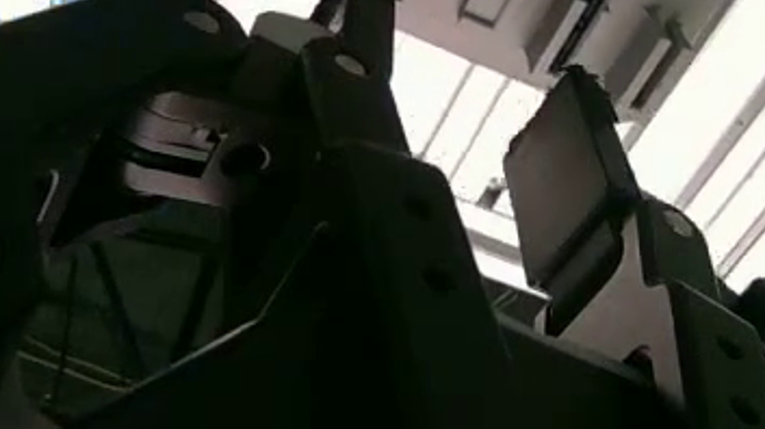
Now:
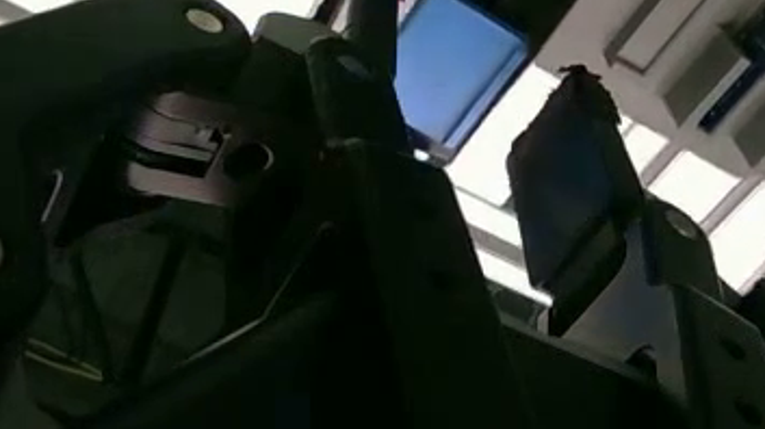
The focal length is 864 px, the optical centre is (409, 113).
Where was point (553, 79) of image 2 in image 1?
[418, 41]
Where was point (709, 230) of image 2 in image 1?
hidden
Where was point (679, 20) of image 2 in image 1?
out of view
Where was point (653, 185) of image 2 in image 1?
hidden
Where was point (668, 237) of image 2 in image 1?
on the gripper
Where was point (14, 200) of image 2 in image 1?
on the gripper
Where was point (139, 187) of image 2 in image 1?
on the gripper
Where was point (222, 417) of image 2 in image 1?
on the gripper
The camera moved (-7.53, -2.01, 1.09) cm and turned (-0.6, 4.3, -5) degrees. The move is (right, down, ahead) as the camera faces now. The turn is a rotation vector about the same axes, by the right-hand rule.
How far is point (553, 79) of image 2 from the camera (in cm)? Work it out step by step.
In image 1: (418, 41)
Lens distortion: small
With the camera's turn undone = (418, 41) rotated by (0.6, -4.3, 5) degrees = (360, 30)
Parallax in x = 360 - 553 = -193 px
Pixels from centre = 360 - 409 = -49 px
Depth = (focal length * move right - pixels from centre * move ahead) / parallax = (864 * (-7.53) - (-49) * 1.09) / (-193) = (-6505.92 - (-53.41)) / (-193) = -6452.51 / (-193) = 33.4 cm
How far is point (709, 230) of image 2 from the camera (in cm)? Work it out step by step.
In image 1: hidden, so can't triangulate
Depth by eye ~ 37.7 cm
